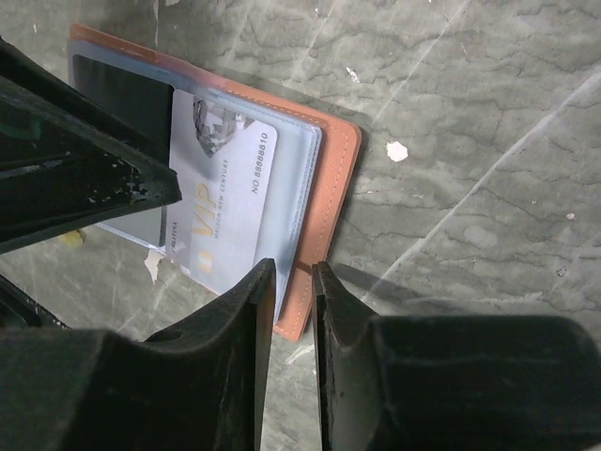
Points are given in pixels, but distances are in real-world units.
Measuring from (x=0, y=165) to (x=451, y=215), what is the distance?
0.15m

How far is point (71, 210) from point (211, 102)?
0.07 meters

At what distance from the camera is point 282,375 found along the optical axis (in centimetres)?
19.3

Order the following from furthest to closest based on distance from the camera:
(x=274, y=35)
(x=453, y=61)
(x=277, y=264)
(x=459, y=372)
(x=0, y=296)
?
(x=0, y=296), (x=277, y=264), (x=274, y=35), (x=453, y=61), (x=459, y=372)

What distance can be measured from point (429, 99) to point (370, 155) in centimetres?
2.7

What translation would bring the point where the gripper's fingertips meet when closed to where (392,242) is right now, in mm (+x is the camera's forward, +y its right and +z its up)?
(-11, 35, 9)

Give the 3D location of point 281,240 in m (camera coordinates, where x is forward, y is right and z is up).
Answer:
(0.151, -0.011, -0.007)

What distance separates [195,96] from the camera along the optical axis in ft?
0.49

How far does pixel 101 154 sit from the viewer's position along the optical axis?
129 mm

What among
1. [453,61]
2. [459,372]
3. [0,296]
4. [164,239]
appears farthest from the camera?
[0,296]

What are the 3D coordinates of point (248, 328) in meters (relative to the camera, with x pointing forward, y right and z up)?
(0.085, -0.014, -0.024)

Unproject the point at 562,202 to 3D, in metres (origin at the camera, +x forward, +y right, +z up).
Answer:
(0.108, 0.075, 0.006)

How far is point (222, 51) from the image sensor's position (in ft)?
0.48

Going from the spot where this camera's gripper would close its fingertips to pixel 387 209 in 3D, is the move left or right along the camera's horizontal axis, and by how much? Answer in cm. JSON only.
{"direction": "right", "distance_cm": 3.2}

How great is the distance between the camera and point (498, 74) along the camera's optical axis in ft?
0.35

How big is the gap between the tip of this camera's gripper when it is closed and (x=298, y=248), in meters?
0.007

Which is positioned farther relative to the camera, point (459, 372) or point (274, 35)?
point (274, 35)

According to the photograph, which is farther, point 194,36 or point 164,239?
point 164,239

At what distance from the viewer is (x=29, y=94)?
11.3 cm

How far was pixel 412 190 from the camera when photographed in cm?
12.8

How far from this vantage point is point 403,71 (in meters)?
0.12

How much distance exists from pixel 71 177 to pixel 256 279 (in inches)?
2.94

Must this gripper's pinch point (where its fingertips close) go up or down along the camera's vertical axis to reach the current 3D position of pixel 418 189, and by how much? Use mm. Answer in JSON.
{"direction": "up", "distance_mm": 28}

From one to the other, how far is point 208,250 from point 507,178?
0.419ft

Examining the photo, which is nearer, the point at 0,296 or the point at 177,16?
the point at 177,16

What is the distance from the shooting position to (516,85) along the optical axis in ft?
0.34

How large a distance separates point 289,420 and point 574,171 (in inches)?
7.10
